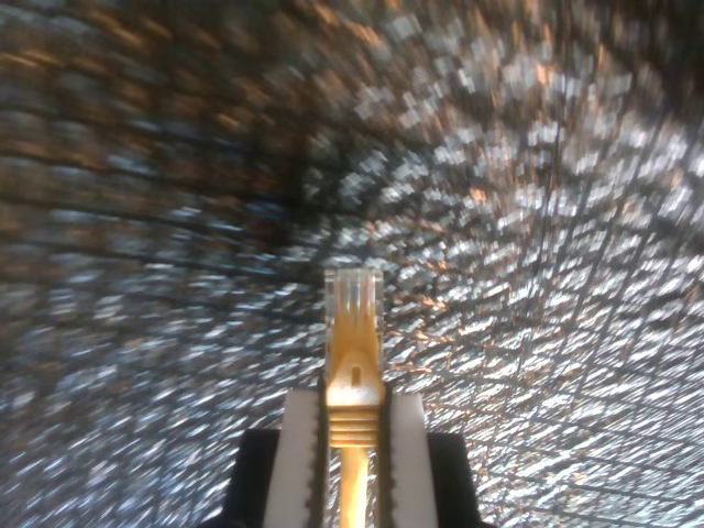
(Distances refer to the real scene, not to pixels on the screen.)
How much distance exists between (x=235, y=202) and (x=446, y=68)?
5.0cm

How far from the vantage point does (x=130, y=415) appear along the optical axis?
15.7cm

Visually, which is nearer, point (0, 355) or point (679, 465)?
point (0, 355)

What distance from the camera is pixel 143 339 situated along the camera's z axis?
0.490ft

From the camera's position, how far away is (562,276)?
0.16 metres

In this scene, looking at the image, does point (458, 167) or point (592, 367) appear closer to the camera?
point (458, 167)

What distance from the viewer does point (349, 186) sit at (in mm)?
141

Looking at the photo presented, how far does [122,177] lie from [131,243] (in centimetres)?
1.5

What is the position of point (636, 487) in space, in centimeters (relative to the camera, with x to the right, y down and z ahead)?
(7.6, 6.3, 18.7)

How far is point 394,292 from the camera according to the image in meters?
0.15

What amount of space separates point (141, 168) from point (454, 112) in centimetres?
6.3

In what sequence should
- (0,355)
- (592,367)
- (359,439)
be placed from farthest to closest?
(592,367), (0,355), (359,439)

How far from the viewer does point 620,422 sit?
0.583 ft

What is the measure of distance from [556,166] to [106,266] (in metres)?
0.10

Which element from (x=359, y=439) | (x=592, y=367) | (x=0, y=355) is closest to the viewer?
(x=359, y=439)

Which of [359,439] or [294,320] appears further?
[294,320]

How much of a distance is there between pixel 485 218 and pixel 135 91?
0.08m

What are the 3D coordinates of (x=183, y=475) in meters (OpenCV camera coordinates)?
(-0.044, 0.053, 0.166)

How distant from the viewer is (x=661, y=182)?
150 mm

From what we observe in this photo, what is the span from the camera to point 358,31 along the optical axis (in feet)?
0.41

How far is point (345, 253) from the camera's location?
0.15 meters

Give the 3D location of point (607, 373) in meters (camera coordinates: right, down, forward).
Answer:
(0.063, 0.028, 0.171)

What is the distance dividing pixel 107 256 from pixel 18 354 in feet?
0.10
